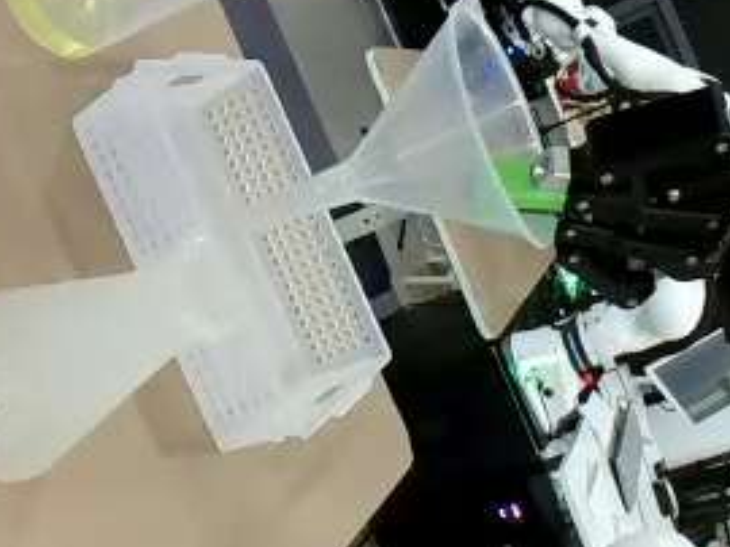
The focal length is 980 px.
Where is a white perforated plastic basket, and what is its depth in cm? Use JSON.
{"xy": [190, 144], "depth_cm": 68.1}
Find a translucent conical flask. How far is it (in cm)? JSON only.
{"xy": [22, 366], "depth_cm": 46.8}
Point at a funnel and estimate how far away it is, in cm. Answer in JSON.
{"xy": [455, 131], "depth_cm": 37.2}
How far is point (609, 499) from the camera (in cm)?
211.1
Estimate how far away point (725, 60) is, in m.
4.317
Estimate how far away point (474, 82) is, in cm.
38.3
